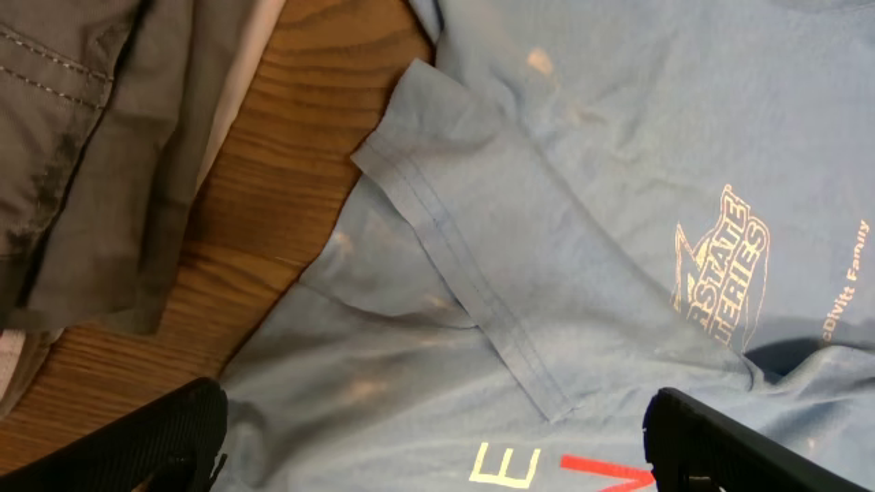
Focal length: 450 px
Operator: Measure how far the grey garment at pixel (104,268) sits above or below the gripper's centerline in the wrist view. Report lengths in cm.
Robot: 0.9 cm up.
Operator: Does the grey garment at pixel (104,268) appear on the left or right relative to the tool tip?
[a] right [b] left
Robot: b
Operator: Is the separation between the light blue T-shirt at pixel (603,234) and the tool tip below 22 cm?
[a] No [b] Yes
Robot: b
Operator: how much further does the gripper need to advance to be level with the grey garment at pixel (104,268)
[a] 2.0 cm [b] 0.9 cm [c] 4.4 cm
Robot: c
